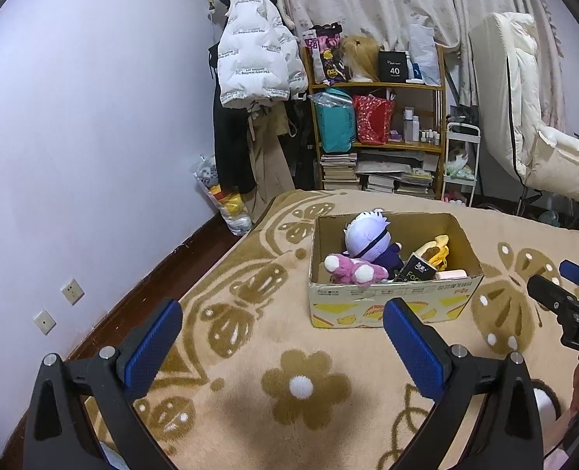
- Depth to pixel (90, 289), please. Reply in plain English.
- About 30.1 inches from the camera.
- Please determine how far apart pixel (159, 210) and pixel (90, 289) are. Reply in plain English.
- That's roughly 20.7 inches.
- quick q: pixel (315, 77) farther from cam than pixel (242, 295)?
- yes
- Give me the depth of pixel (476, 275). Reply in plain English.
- Somewhere near 9.5 inches.
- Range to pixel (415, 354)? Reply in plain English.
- 2.9 inches.
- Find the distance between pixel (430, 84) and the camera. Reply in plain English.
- 32.7 inches, roughly.
